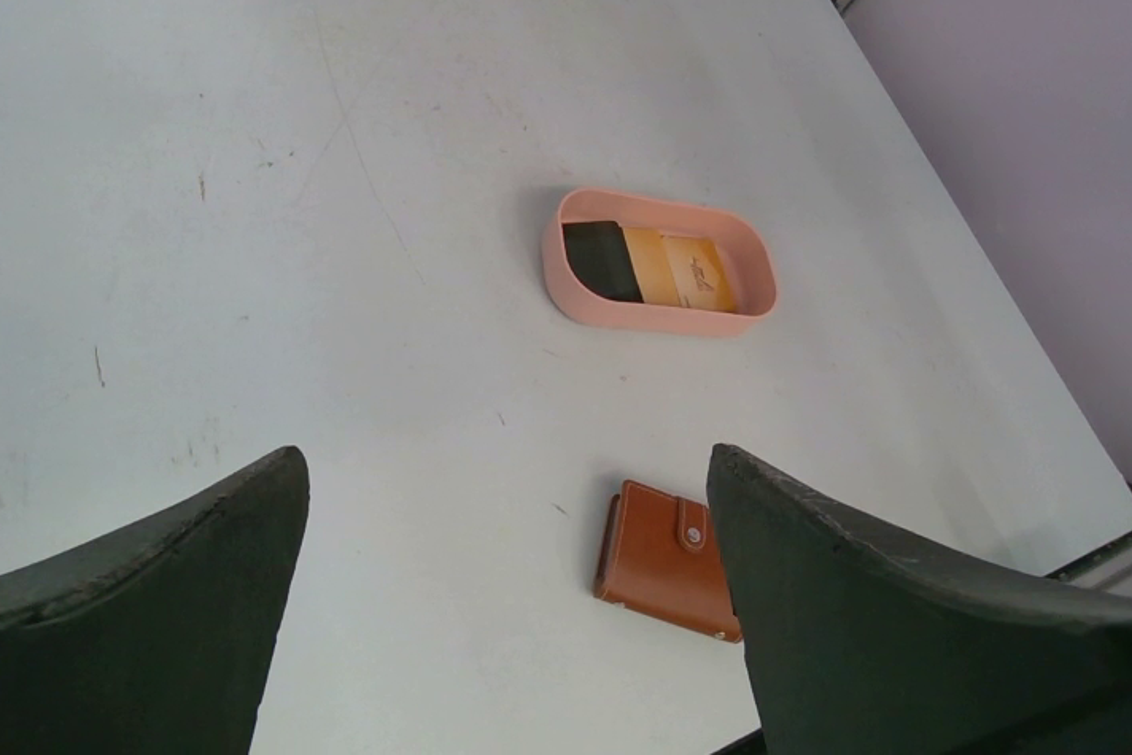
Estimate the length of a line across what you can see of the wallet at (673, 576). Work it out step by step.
Real span ≈ 7.8 cm
Opposite edges: (660, 619), (698, 504)
Span in pixels = √((698 − 660)² + (619 − 504)²) = 121 px
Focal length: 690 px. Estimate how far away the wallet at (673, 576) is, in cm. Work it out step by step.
Distance = focal length × real span ÷ span in pixels = 690 × 7.8 ÷ 121 = 44.5 cm
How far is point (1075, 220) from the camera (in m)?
0.72
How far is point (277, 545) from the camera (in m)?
0.13
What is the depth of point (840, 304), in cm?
62.6
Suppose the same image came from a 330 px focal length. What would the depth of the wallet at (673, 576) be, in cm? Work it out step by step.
Distance = focal length × real span ÷ span in pixels = 330 × 7.8 ÷ 121 = 21.3 cm
